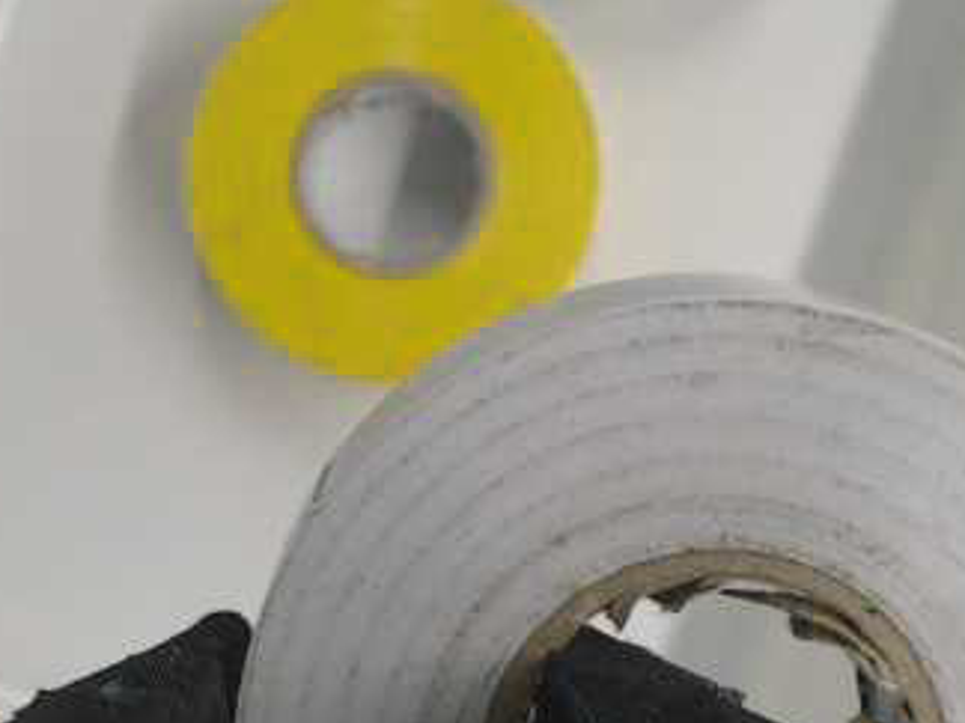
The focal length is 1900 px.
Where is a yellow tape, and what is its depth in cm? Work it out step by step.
Location: (427, 25)
Endpoints: (207, 262), (567, 64)
Size in the image = sqrt((567 - 207)^2 + (262 - 64)^2) = 411 px
Real size: about 7.5 cm
Depth = focal length * real size / size in the image = 1900 * 7.5 / 411 = 34.7 cm
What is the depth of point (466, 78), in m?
0.344
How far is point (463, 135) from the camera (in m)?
0.348
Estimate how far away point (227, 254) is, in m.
0.349
